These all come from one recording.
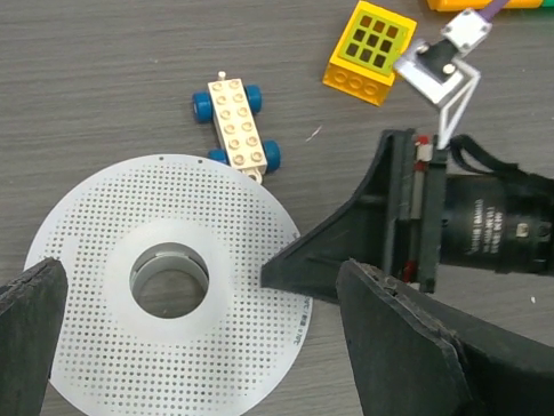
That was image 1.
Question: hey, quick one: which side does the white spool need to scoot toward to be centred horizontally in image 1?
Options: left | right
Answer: right

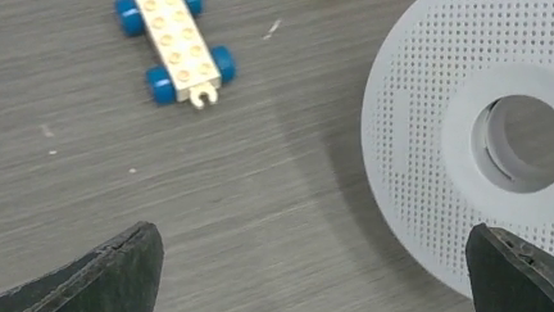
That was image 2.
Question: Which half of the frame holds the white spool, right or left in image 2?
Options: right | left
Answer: right

